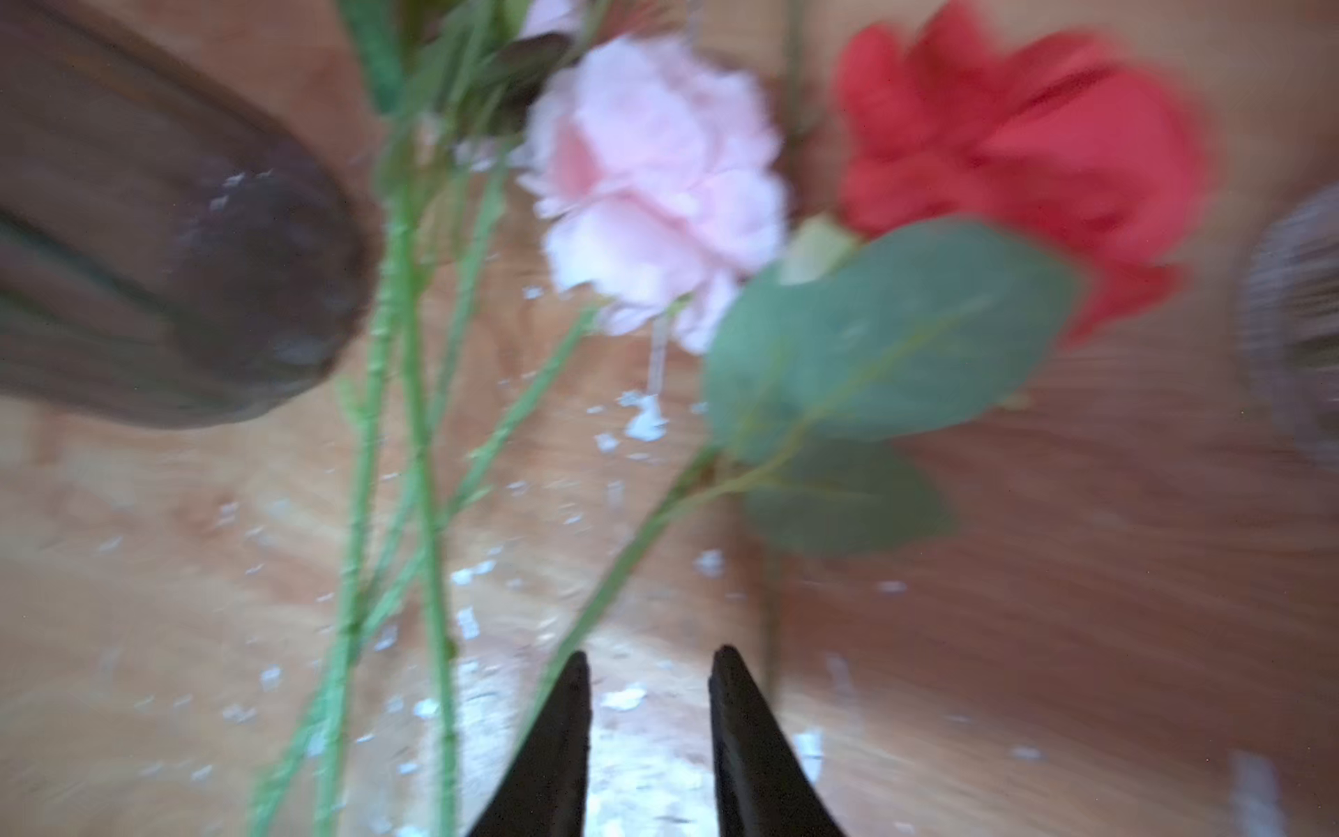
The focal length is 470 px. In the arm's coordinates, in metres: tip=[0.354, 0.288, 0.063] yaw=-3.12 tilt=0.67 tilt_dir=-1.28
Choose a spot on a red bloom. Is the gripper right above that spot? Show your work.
Red bloom: pixel (1048, 137)
Going straight down, the gripper lands at: (681, 613)
Offset right in the image ≈ 0.080 m
Offset up in the image ≈ 0.095 m
Image right, in the arm's axes = (cos(yaw), sin(yaw)) = (cos(-3.12), sin(-3.12)) = (-1.000, -0.022)
Image up, in the arm's axes = (-sin(yaw), cos(yaw)) = (0.022, -1.000)
Move = offset right × image right + offset up × image up = 0.080 × (-1.000, -0.022) + 0.095 × (0.022, -1.000) = (-0.078, -0.097) m
Goal = tip + move = (0.354, 0.288) + (-0.078, -0.097) = (0.276, 0.191) m
Length of the move = √((-0.078)² + (-0.097)²) = 0.124 m
Lined up (within 0.02 m)? 0.124 ≥ 0.02, so no
